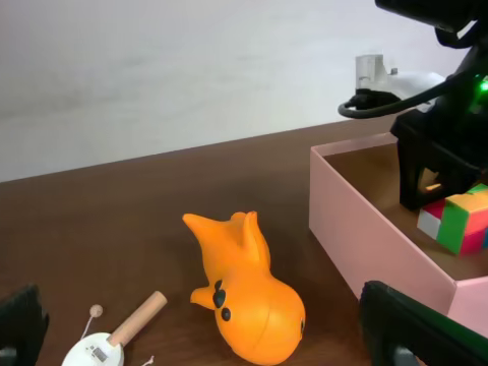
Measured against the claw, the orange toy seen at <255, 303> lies right.
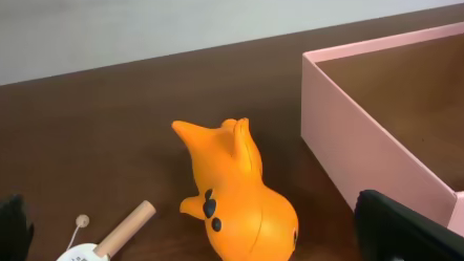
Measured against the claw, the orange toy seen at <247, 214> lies right.
